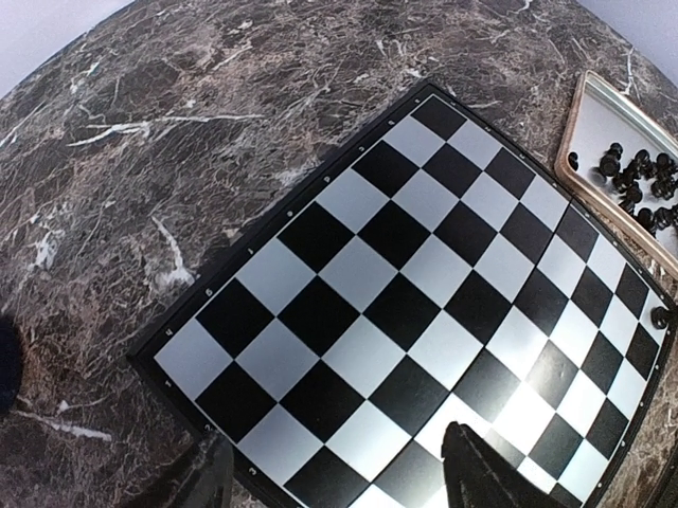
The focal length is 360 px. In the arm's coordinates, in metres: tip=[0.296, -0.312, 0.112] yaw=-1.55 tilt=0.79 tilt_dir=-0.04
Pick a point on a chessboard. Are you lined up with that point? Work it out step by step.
Chessboard: at (429, 286)
Where the gripper would land, going straight down: (328, 422)
Offset right in the picture: about 0.056 m
Offset up in the picture: about 0.070 m
Picture right, in the arm's axes = (cos(yaw), sin(yaw)) = (cos(-1.55), sin(-1.55)) = (0.021, -1.000)
Picture up, in the arm's axes = (-sin(yaw), cos(yaw)) = (1.000, 0.021)
Move = offset right * picture right + offset up * picture up = 0.056 * (0.021, -1.000) + 0.070 * (1.000, 0.021) = (0.071, -0.055) m
Goal = tip + move = (0.296, -0.312) + (0.071, -0.055) = (0.367, -0.367) m
Length of the move = sqrt(0.071^2 + (-0.055)^2) = 0.090 m
Lined up (within 0.02 m)? 0.090 >= 0.02, so no
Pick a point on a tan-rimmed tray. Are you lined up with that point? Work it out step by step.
Tan-rimmed tray: at (604, 119)
Where the gripper would land, going straight down: (328, 422)
Offset right in the picture: about 0.281 m
Offset up in the picture: about 0.240 m
Picture right, in the arm's axes = (cos(yaw), sin(yaw)) = (cos(-1.55), sin(-1.55)) = (0.021, -1.000)
Picture up, in the arm's axes = (-sin(yaw), cos(yaw)) = (1.000, 0.021)
Move = offset right * picture right + offset up * picture up = 0.281 * (0.021, -1.000) + 0.240 * (1.000, 0.021) = (0.246, -0.276) m
Goal = tip + move = (0.296, -0.312) + (0.246, -0.276) = (0.542, -0.588) m
Length of the move = sqrt(0.246^2 + (-0.276)^2) = 0.370 m
Lined up (within 0.02 m)? 0.370 >= 0.02, so no
